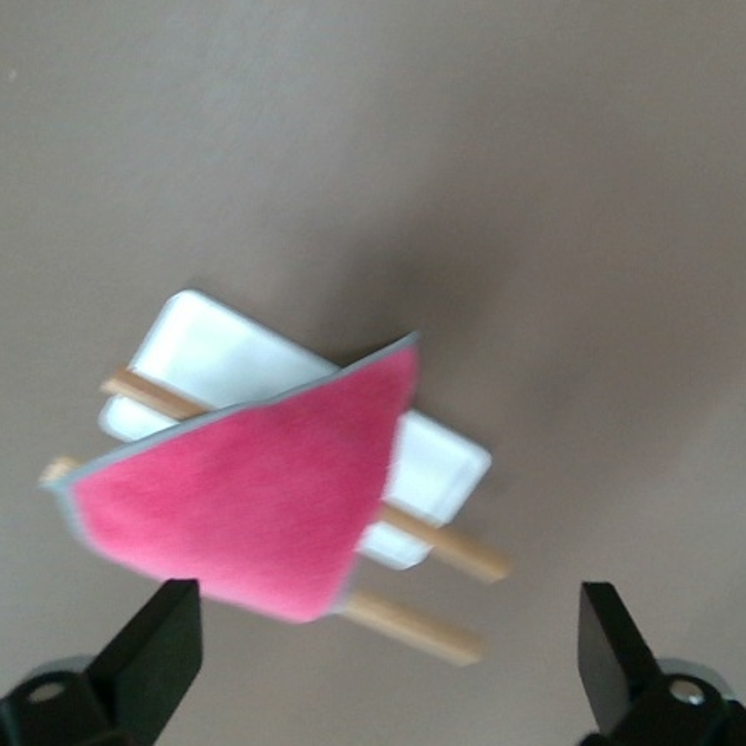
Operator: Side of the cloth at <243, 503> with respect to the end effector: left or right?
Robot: left
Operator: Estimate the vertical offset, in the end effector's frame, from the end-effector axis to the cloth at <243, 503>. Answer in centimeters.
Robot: down: 2.3cm
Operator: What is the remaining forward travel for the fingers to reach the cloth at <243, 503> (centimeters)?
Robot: 14.3cm
